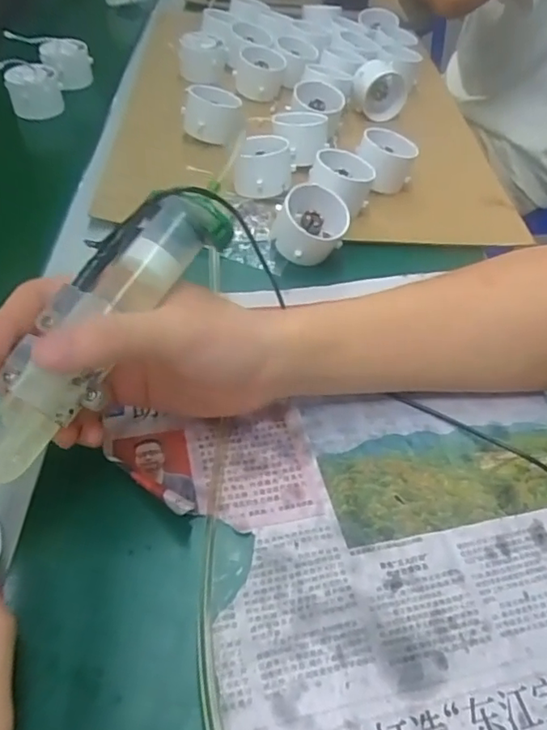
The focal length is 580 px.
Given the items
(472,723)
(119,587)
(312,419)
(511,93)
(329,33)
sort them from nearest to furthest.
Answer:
(472,723) → (119,587) → (312,419) → (329,33) → (511,93)

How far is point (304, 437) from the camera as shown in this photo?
0.33 meters

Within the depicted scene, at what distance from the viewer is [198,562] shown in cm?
27.9

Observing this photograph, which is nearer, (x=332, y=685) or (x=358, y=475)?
(x=332, y=685)

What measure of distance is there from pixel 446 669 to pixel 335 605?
5.4 centimetres

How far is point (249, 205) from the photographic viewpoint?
18.97 inches

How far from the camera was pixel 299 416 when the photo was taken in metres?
0.34

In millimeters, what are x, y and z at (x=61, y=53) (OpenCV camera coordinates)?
(-229, -336, 626)

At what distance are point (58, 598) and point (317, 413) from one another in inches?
6.65

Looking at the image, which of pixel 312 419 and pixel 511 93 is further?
pixel 511 93

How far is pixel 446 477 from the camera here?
0.32 metres

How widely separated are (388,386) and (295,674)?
16.4cm

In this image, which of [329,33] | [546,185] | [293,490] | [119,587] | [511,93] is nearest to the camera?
[119,587]

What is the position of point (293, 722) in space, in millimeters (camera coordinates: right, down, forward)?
(8, 144, 234)

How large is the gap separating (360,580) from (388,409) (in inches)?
4.41

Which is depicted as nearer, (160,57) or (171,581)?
(171,581)

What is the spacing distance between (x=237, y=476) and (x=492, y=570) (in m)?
0.14

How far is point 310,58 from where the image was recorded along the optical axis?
2.080ft

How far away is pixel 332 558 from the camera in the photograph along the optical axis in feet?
0.93

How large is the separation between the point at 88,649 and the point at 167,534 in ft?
0.20

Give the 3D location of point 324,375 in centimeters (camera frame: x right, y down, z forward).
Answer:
(2.8, 0.6, 31.7)

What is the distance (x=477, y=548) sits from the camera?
295 mm

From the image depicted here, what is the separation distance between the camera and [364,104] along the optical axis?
0.62 metres
